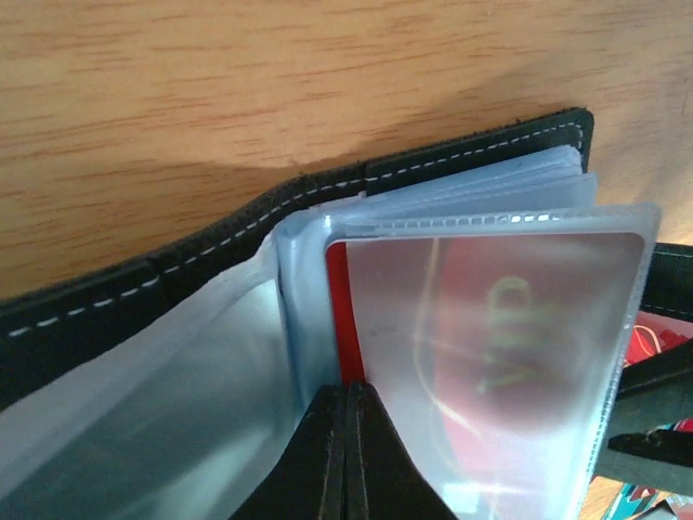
Question: Check whether the distance from the camera to pixel 648,263 exceeds 0.1 m. Return a boolean.
Answer: false

Question: Find the distance between pixel 648,263 and pixel 214,79. Tell me briefly.
Answer: Somewhere around 0.076 m.

Question: Distance of pixel 192,286 relative to pixel 257,114? Tell me briefly.
Answer: Just about 0.030 m.

Question: am i right that pixel 481,354 is further from camera than pixel 214,79
Return a boolean.
Answer: true

Question: Depth estimate for pixel 257,114, please. Tell me briefly.
Answer: Around 0.068 m.

Question: In this picture, how far from the camera is pixel 569,179? Tell me briefly.
Answer: About 0.081 m.

